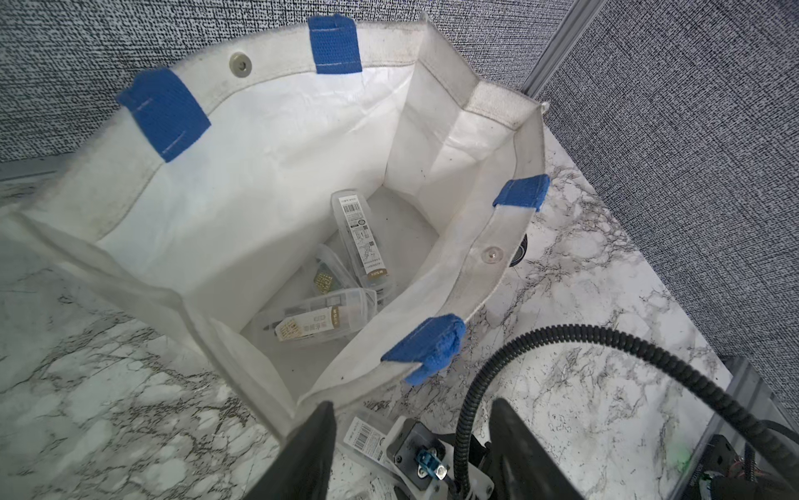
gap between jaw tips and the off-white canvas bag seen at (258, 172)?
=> Around 23.6 centimetres, I'd say.
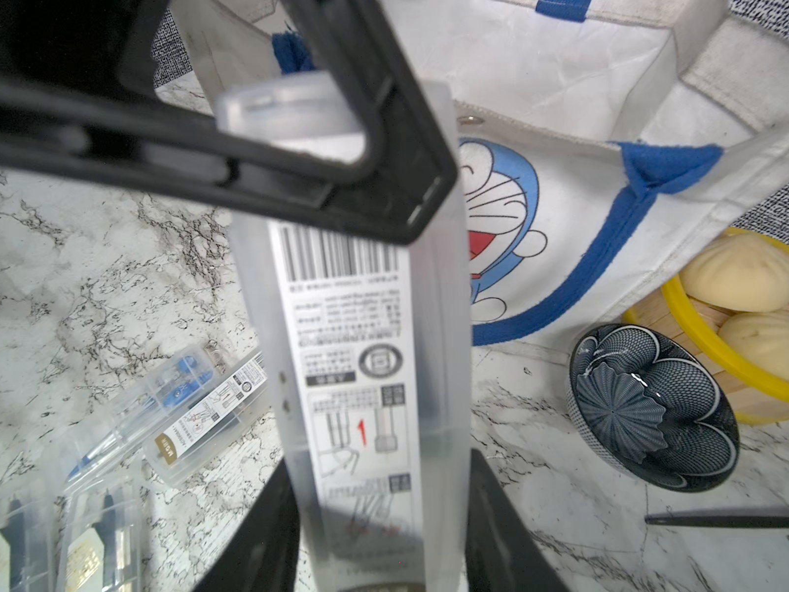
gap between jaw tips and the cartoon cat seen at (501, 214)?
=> Around 16.3 centimetres, I'd say.
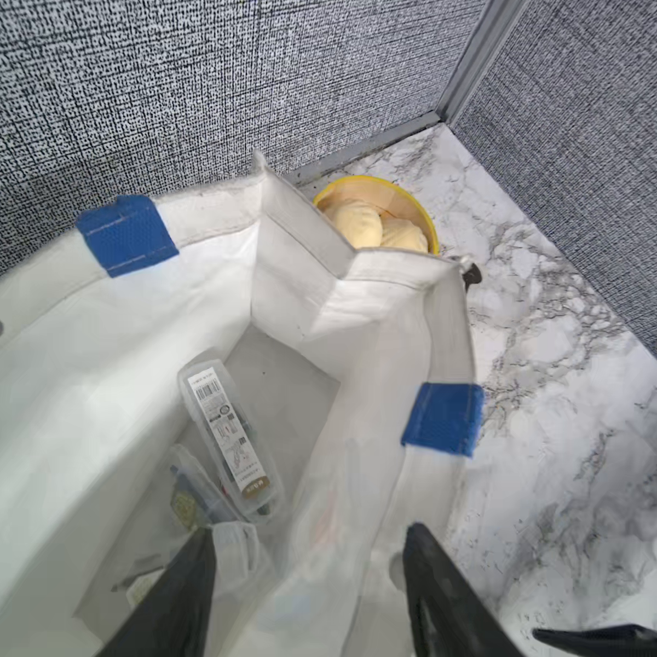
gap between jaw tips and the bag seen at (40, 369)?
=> Around 18.1 centimetres, I'd say.
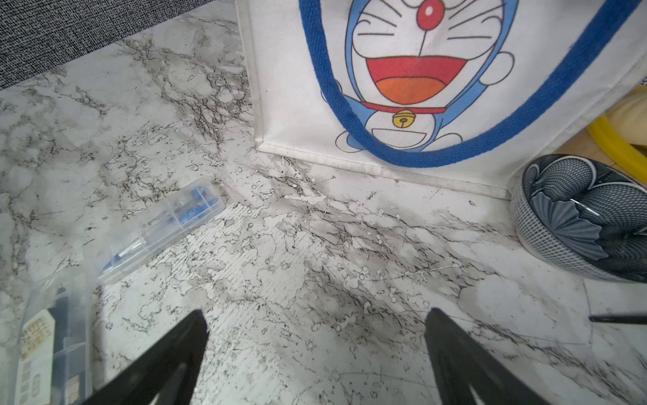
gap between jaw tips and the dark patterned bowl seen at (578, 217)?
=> Around 30.1 centimetres, I'd say.
